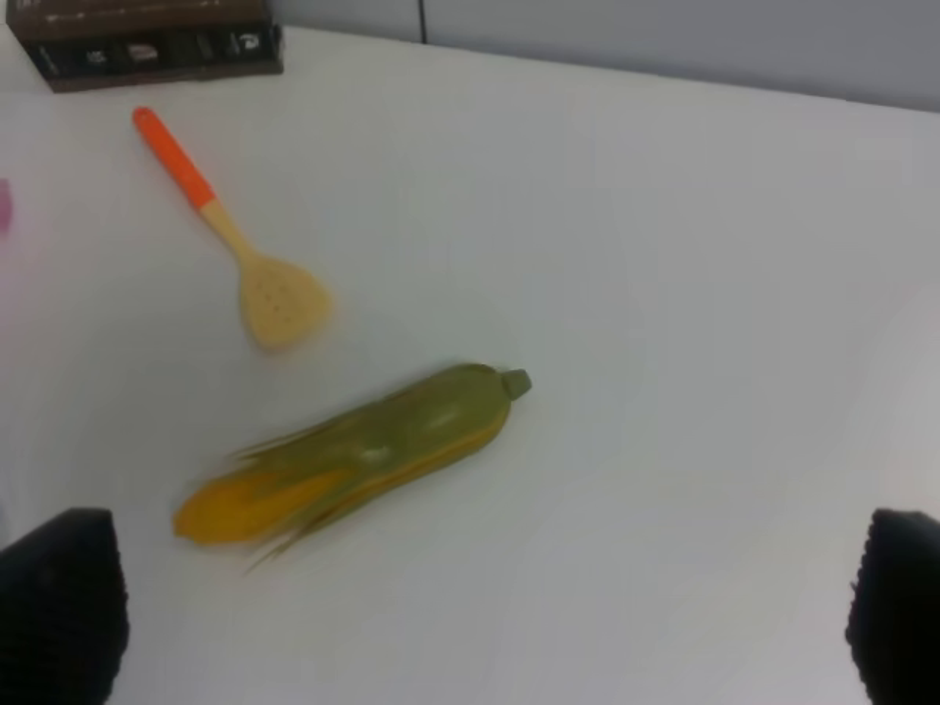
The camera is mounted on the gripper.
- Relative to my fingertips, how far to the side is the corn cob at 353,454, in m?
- Left 0.06 m.
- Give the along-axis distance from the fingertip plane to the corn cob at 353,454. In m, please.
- Roughly 0.31 m.
